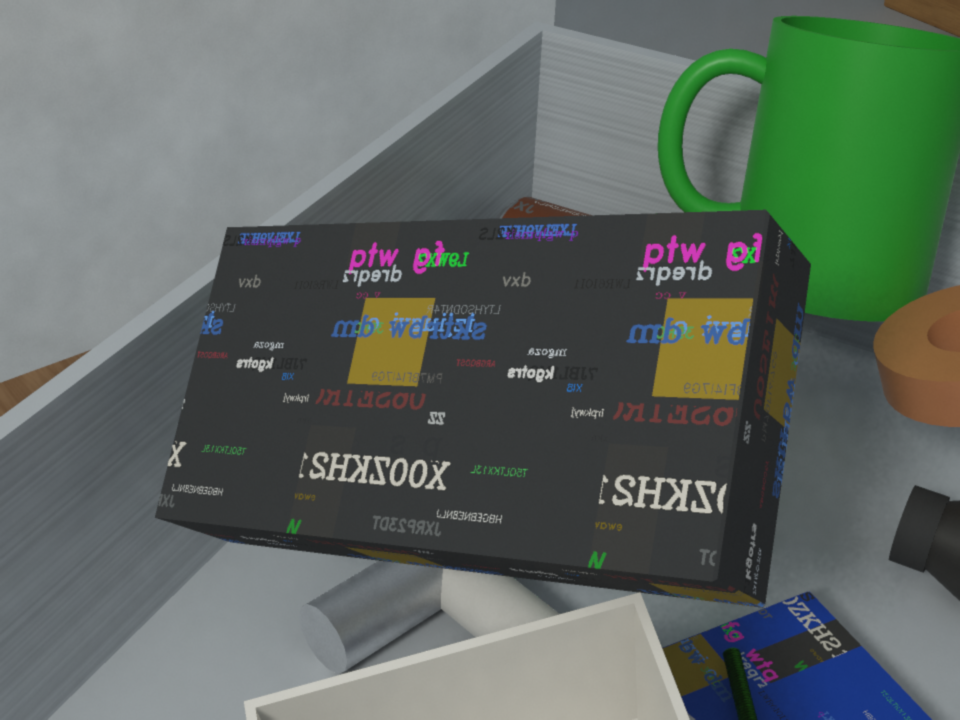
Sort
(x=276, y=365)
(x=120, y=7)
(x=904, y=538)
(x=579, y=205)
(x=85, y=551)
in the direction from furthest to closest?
(x=120, y=7), (x=579, y=205), (x=904, y=538), (x=85, y=551), (x=276, y=365)

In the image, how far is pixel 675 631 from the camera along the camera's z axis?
0.512 m

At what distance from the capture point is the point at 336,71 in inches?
34.07

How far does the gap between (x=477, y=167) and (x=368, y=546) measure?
29.3 centimetres

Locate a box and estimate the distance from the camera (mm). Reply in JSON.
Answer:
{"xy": [502, 397], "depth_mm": 366}

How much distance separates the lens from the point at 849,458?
0.595 m

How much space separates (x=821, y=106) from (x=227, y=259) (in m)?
0.227

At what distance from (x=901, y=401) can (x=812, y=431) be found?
10.2 centimetres

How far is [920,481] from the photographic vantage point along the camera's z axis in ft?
1.919

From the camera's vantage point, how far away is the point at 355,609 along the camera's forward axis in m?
0.481

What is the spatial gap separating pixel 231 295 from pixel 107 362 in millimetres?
47

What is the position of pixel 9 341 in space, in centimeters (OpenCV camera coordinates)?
(-27.1, -1.1, 81.3)

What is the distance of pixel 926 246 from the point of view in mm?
538

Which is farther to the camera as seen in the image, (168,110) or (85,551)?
(168,110)

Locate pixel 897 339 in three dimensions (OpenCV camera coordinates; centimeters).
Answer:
(15.4, -0.8, 52.2)

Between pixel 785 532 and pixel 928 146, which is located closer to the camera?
pixel 928 146

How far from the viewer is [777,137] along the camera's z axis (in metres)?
0.533

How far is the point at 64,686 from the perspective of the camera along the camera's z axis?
0.473 meters
